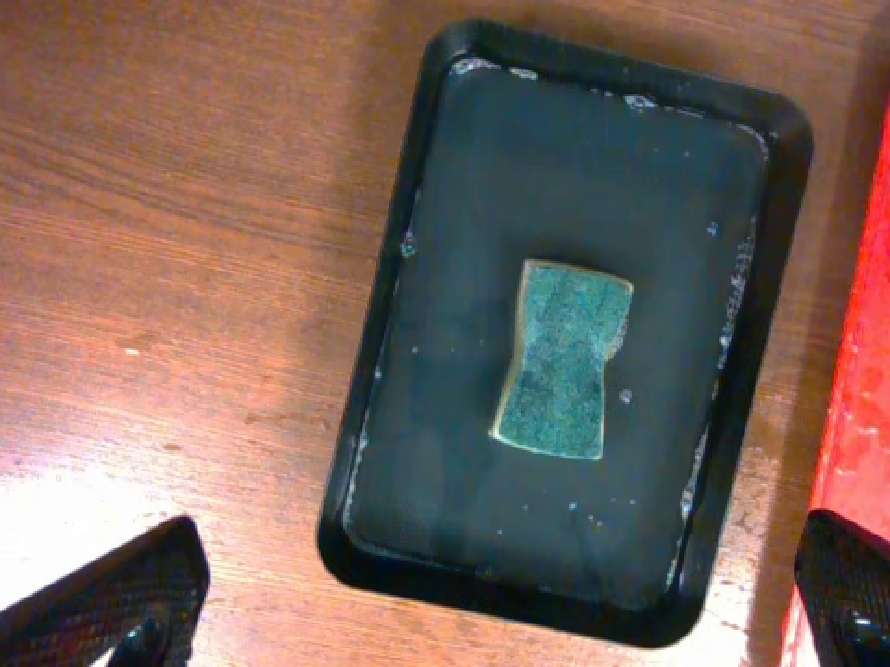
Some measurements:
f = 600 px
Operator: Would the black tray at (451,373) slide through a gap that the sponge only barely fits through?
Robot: No
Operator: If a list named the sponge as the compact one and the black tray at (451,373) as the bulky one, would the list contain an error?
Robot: No
